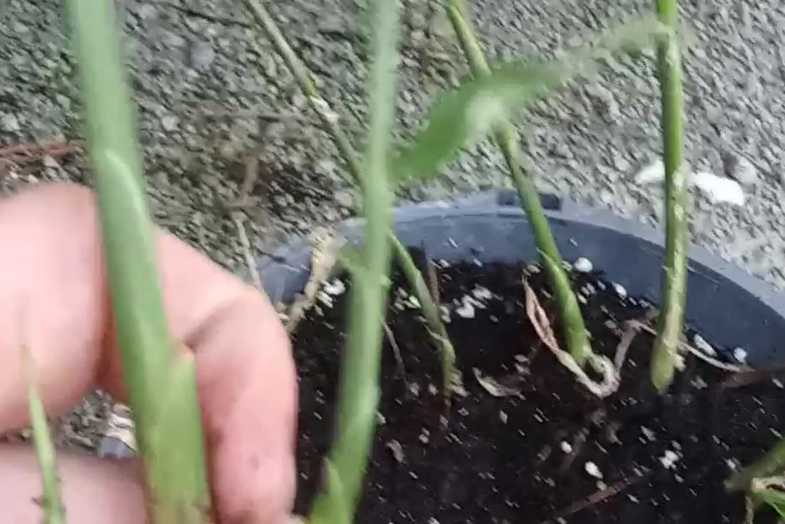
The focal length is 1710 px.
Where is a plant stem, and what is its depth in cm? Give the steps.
Location: (429, 314)
Edges: (394, 235), (449, 394)
Size in the image = √((449 - 394)² + (394 - 235)²) = 168 px
Real size ≈ 5.8 cm
Distance from the camera = focal length · real size / size in the image = 1710 · 5.8 / 168 = 59.0 cm
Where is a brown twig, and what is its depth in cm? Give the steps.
Location: (599, 496)
Edges: (558, 516), (645, 476)
Size in the image = √((645 - 558)² + (516 - 476)²) = 96 px
Real size ≈ 3.3 cm
Distance from the camera = focal length · real size / size in the image = 1710 · 3.3 / 96 = 58.8 cm
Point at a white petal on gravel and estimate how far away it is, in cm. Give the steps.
Location: (719, 188)
Edges: (691, 177), (744, 199)
Size in the image = √((744 - 691)² + (199 - 177)²) = 57 px
Real size ≈ 2.7 cm
Distance from the camera = focal length · real size / size in the image = 1710 · 2.7 / 57 = 81.0 cm
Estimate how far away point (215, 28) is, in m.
0.878
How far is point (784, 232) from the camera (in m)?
0.809
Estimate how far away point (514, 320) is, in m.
0.634
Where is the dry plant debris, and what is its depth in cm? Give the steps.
Location: (565, 356)
Edges: (522, 279), (611, 394)
Size in the image = √((611 - 522)² + (394 - 279)²) = 145 px
Real size ≈ 5.1 cm
Distance from the camera = focal length · real size / size in the image = 1710 · 5.1 / 145 = 60.1 cm
